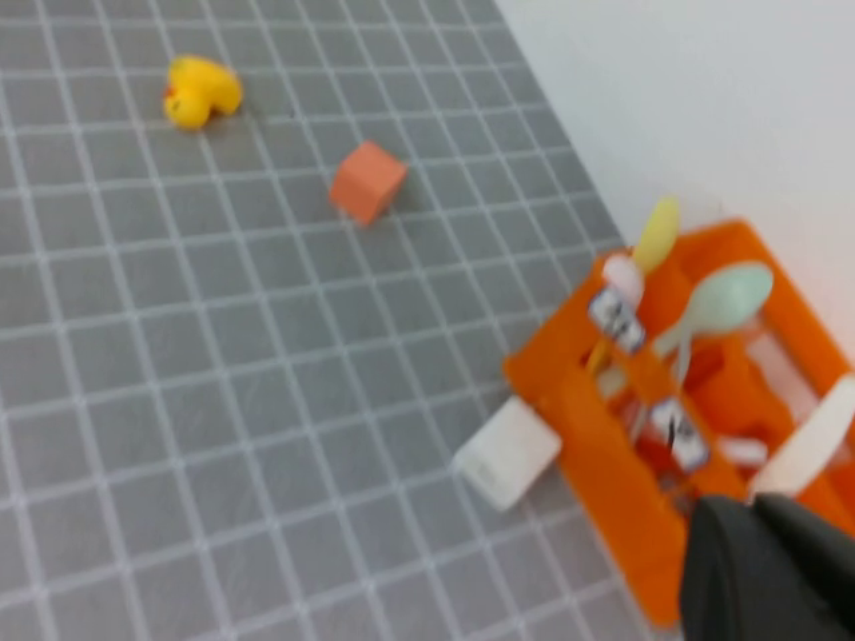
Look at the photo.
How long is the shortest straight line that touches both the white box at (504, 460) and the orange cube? roughly 16.0 cm
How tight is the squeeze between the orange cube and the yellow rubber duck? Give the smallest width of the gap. roughly 8.8 cm
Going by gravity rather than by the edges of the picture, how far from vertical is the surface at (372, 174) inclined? roughly 87°
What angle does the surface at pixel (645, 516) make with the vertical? roughly 1°
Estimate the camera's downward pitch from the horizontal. roughly 53°
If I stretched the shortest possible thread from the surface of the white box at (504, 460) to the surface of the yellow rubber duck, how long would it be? roughly 28.3 cm
